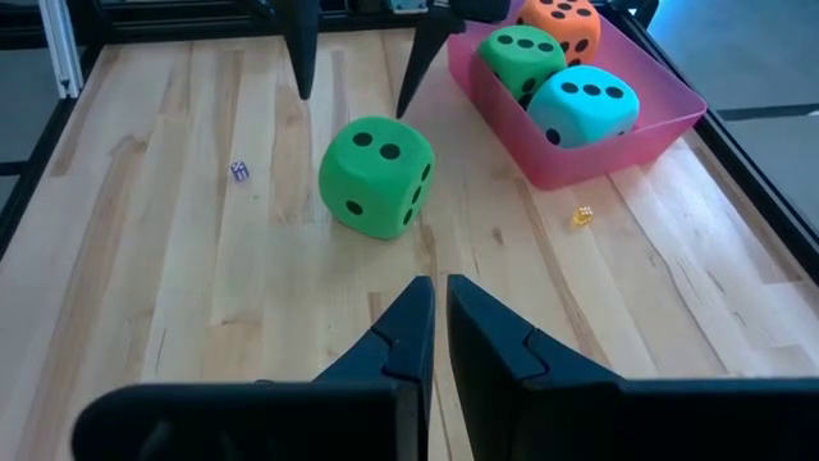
(1) Which one is more distant from the lens: the bright green die @ x=376, y=170 or the orange die @ x=570, y=19?
Solution: The orange die.
(2) Not the length, the width: how wide is the bright green die @ x=376, y=170?
Solution: 9.5 cm.
(3) What does the teal die @ x=584, y=108 measure across?
Solution: 9.5 cm.
(4) What is the distance between the camera and the pink tray @ x=556, y=167?
Solution: 39.8 cm.
(5) How far from the camera would you say the teal die @ x=584, y=108 is?
Solution: 38.1 cm.
(6) For the log: distance between the teal die @ x=584, y=108 and the orange die @ x=570, y=19?
Solution: 14.7 cm.
